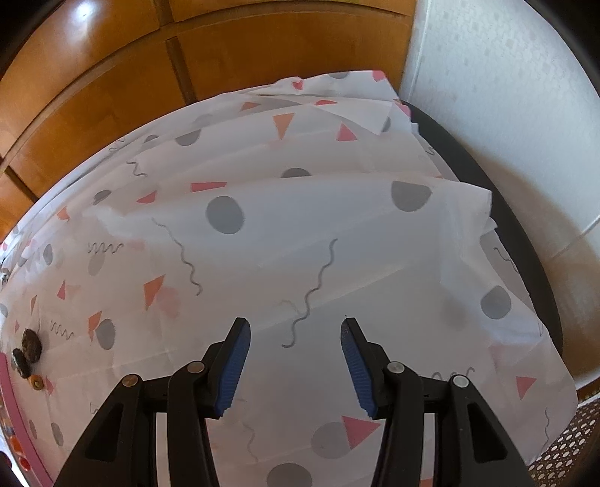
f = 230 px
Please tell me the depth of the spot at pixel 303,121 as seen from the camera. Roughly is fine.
22 centimeters.
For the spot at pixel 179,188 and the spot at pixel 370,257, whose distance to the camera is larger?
The spot at pixel 179,188.
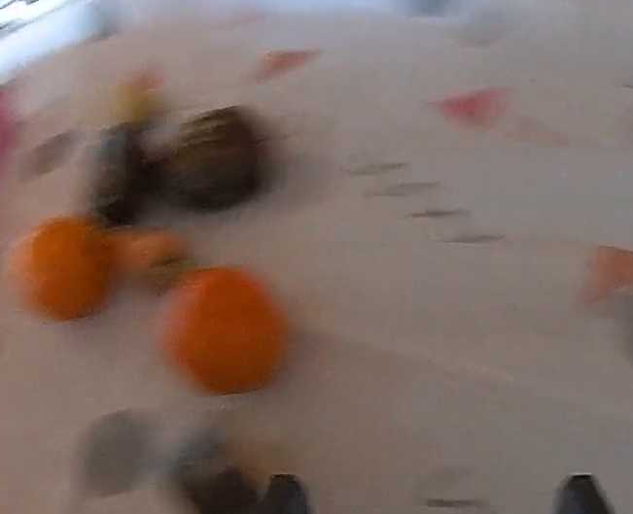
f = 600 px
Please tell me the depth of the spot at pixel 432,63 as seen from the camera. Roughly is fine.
25 centimeters.
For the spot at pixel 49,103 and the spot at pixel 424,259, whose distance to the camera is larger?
The spot at pixel 49,103.
